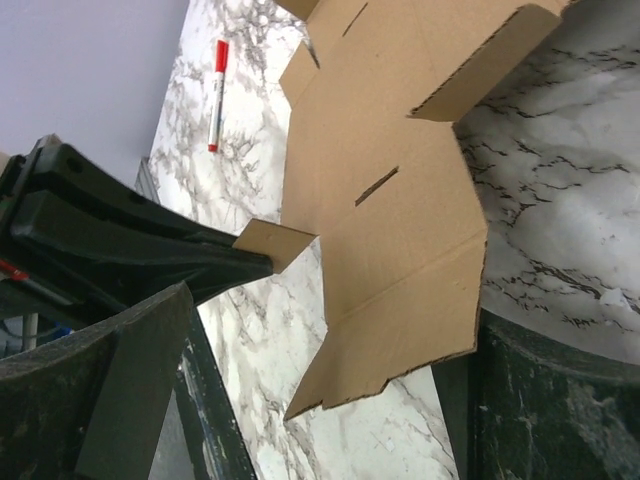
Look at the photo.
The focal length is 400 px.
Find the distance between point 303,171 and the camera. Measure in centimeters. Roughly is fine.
27 cm
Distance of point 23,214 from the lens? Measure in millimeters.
160 mm
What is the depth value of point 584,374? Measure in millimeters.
62 mm
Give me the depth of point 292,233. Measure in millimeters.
220 mm
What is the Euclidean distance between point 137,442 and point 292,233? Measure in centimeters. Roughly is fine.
13 cm
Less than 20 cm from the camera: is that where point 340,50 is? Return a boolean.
False
